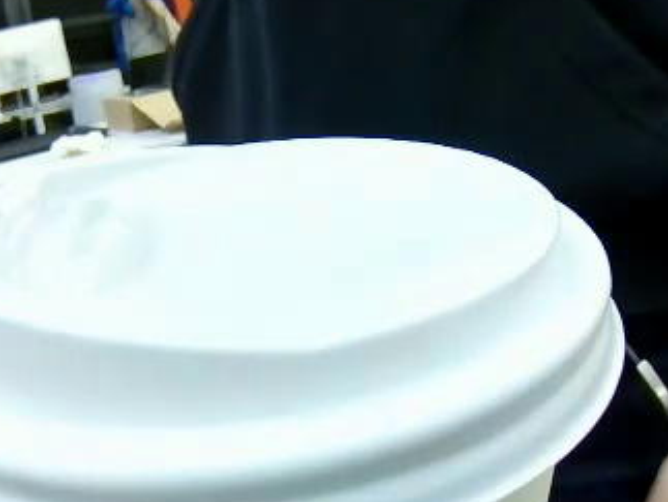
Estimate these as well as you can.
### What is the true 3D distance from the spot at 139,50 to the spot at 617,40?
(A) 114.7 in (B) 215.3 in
(B)

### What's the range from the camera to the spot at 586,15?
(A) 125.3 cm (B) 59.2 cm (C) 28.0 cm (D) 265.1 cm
(C)

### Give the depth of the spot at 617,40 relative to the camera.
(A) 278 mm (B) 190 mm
(A)

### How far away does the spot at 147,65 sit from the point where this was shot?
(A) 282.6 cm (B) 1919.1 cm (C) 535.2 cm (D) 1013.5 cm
(C)

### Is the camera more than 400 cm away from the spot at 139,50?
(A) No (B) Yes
(B)

